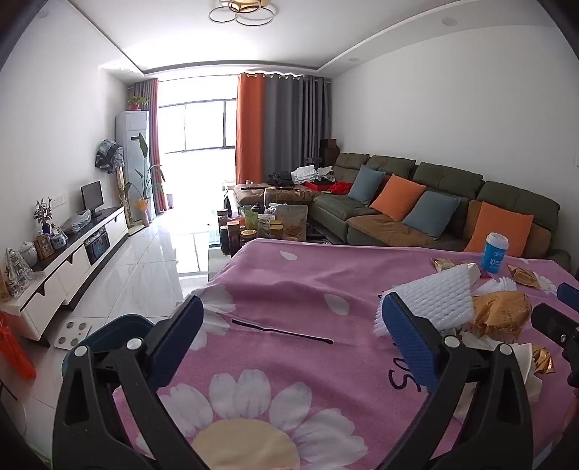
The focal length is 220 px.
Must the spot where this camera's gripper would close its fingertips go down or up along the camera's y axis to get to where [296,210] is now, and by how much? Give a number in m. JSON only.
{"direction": "up", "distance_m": 0.152}

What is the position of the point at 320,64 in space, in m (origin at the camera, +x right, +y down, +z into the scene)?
(0.456, -2.728, 2.816)

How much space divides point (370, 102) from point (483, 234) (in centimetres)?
235.7

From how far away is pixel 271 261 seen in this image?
392 millimetres

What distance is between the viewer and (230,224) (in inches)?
44.91

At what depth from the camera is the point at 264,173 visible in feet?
12.037

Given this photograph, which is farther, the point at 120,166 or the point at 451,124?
the point at 120,166

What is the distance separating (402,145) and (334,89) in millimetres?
2084

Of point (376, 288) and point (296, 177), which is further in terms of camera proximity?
point (296, 177)

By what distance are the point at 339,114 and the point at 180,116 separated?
277.5 centimetres

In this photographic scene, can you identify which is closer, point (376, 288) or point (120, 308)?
point (376, 288)

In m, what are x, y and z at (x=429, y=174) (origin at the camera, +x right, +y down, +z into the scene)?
(1.217, -0.521, 1.659)

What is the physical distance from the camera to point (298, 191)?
2.498 m

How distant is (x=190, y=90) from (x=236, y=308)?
405.2cm

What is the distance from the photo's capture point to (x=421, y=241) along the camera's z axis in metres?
1.291

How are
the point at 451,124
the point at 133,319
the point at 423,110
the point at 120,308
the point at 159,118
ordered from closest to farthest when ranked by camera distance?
the point at 133,319, the point at 120,308, the point at 451,124, the point at 423,110, the point at 159,118

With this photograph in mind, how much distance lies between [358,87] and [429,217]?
95.50 inches

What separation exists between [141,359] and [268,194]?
1837mm

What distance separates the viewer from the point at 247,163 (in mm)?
3509

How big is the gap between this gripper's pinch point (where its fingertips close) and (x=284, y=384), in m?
0.110

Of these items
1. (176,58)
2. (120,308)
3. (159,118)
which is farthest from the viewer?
(159,118)

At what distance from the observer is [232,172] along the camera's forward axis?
3.830 meters

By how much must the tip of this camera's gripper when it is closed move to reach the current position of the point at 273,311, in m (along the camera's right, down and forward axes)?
(-0.023, 0.063, 0.137)

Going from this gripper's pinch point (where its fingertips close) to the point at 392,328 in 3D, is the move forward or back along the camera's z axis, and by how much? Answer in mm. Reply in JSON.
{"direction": "back", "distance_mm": 36}

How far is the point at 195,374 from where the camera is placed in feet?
0.550

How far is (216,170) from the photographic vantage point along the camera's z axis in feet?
12.287

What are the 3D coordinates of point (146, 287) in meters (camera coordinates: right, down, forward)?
(-1.138, 0.426, 1.430)
